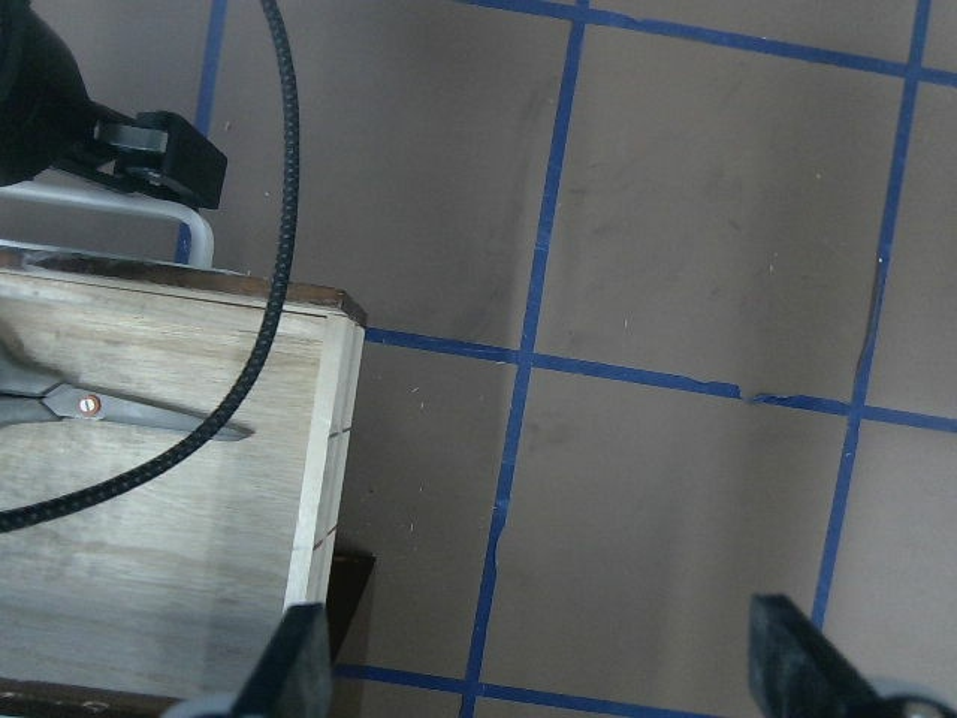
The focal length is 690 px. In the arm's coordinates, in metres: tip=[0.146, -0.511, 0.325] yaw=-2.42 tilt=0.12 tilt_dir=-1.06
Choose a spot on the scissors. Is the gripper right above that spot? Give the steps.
Scissors: at (35, 395)
Going straight down, the gripper lands at: (492, 450)
Offset right in the picture ≈ -0.242 m
Offset up in the picture ≈ 0.047 m
Picture right, in the arm's axes = (cos(yaw), sin(yaw)) = (cos(-2.42), sin(-2.42)) = (-0.751, -0.661)
Picture up, in the arm's axes = (-sin(yaw), cos(yaw)) = (0.661, -0.751)
Move = offset right * picture right + offset up * picture up = -0.242 * (-0.751, -0.661) + 0.047 * (0.661, -0.751) = (0.213, 0.125) m
New position = tip + move = (0.146, -0.511) + (0.213, 0.125) = (0.359, -0.386) m
Distance to move = sqrt(0.213^2 + 0.125^2) = 0.247 m
Lined up (within 0.02 m)? 0.247 >= 0.02, so no
